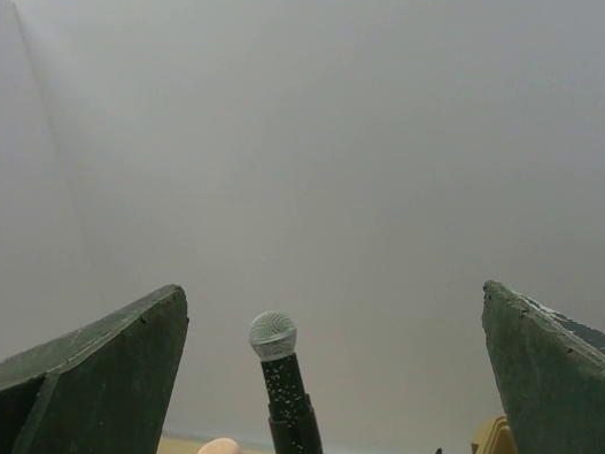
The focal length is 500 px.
the spot at pixel (64, 120) z distance from camera ... 98 cm
proximity winner the spot at pixel (398, 124) vs the spot at pixel (533, 407) ... the spot at pixel (533, 407)
d(the spot at pixel (466, 367), the spot at pixel (353, 125)) ... 42 cm
the spot at pixel (466, 367) depth (from camera) ... 78 cm
sensor-to-spot at pixel (353, 125) distance ... 74 cm
